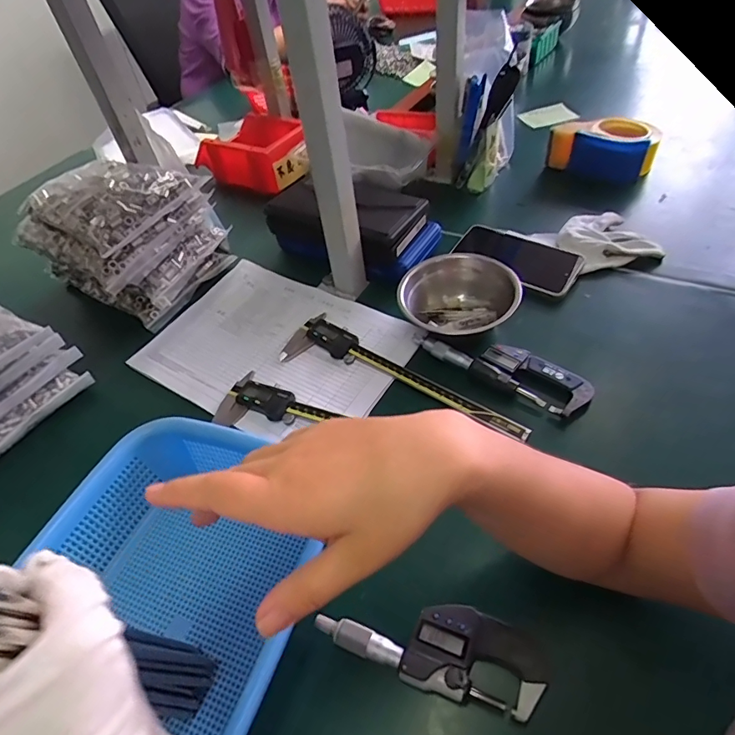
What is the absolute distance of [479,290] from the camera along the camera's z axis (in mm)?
551

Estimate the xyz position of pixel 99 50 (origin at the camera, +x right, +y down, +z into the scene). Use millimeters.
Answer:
(-299, -354, 535)

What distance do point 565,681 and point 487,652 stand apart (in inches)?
4.41

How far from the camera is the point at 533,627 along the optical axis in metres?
0.395

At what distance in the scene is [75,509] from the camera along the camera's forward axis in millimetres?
376

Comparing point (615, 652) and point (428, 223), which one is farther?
point (428, 223)

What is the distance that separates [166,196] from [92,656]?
49.1cm

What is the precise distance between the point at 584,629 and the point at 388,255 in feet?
1.358

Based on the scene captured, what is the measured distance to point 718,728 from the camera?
35.0 centimetres

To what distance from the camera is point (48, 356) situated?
1.670ft

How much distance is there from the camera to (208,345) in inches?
22.61

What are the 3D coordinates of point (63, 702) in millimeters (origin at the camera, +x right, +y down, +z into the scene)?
(-116, 128, 183)

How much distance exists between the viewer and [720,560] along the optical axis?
25.6 cm

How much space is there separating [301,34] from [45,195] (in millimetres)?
395

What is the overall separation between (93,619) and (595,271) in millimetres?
565

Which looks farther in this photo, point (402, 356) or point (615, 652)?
point (402, 356)

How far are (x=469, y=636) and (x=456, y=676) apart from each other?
2.7 centimetres

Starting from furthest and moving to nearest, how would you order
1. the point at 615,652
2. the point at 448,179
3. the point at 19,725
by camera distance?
the point at 448,179 > the point at 615,652 > the point at 19,725

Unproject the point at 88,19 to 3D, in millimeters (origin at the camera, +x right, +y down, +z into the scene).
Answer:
(-300, -374, 515)

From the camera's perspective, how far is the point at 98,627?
0.198 meters

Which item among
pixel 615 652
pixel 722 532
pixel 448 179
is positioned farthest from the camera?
pixel 448 179

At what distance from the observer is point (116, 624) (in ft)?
0.661

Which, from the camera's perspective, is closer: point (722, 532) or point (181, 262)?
point (722, 532)
